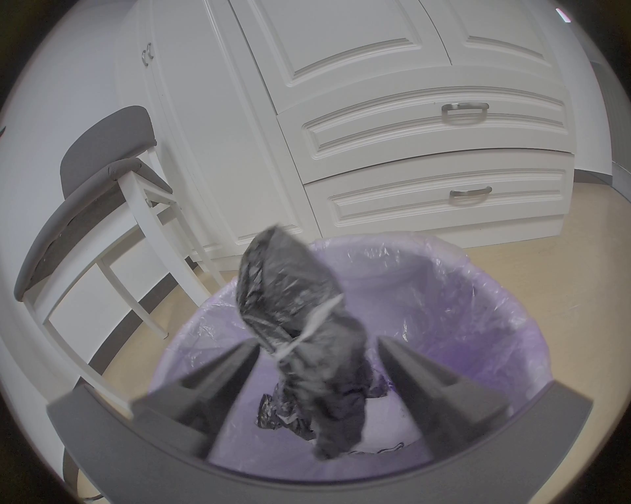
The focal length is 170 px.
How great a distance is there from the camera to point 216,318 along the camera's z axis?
0.453ft

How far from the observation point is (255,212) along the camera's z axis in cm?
51.6

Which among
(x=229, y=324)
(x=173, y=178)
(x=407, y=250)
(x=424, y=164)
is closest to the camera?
(x=407, y=250)

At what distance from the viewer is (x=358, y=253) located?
14.1cm

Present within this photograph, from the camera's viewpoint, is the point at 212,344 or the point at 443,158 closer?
the point at 212,344

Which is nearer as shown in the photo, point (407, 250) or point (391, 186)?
point (407, 250)

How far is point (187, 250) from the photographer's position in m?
0.79

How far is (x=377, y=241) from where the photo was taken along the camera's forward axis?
13.3 centimetres

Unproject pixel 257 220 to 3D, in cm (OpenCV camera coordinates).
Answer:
(-19.1, -10.2, 53.5)

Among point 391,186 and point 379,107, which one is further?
point 391,186

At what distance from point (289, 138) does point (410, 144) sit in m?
0.27

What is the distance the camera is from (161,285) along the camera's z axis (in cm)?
78.5

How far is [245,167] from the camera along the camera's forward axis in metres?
0.43

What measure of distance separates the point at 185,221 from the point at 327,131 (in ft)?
1.66

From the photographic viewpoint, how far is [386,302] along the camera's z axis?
0.14 metres

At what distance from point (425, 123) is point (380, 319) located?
372mm

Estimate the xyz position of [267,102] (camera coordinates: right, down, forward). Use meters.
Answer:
(-0.114, -0.355, 0.312)

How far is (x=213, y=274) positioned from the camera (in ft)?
1.90

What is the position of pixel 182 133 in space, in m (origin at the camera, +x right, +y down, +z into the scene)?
(-0.449, -0.400, 0.405)

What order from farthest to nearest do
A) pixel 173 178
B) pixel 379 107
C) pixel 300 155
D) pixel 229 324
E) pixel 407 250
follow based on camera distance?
pixel 173 178 > pixel 300 155 > pixel 379 107 > pixel 229 324 > pixel 407 250

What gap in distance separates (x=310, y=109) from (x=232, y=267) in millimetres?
688

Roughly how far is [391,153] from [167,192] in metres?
0.56

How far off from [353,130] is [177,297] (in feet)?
3.42
